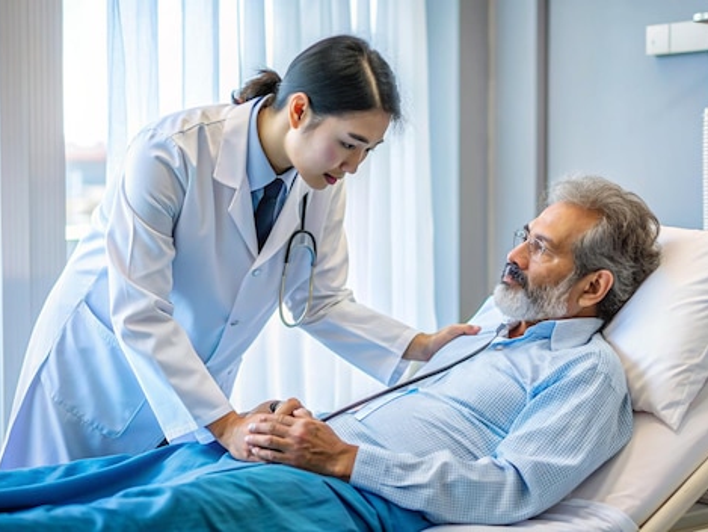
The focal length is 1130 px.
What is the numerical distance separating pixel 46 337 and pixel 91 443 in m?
0.21

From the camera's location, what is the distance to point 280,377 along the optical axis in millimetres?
3048

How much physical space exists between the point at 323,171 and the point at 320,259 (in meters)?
0.35

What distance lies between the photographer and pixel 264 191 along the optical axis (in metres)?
2.12

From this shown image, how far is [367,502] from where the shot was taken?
177 centimetres

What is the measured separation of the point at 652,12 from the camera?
117 inches

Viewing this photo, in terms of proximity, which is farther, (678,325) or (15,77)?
(15,77)

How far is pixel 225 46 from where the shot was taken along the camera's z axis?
9.51 ft

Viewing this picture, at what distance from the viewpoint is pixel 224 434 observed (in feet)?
6.11

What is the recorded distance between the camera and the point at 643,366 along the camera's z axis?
200cm

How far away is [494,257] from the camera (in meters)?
3.48

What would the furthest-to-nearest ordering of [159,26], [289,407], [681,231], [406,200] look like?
[406,200], [159,26], [681,231], [289,407]

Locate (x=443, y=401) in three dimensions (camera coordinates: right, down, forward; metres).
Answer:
(0.16, 0.24, 2.02)

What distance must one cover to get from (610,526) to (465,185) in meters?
1.78

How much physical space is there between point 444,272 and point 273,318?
69 centimetres

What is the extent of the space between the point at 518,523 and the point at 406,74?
71.6 inches

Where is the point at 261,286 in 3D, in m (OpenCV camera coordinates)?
(-0.17, 0.04, 2.13)

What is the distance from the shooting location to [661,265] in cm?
215

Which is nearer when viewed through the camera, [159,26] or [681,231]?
[681,231]

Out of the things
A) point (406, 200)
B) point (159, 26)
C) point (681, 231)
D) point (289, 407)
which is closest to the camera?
point (289, 407)

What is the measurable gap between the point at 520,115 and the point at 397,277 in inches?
23.4

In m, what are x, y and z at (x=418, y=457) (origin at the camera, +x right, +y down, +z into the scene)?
(0.11, 0.31, 1.84)

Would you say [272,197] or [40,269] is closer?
[272,197]
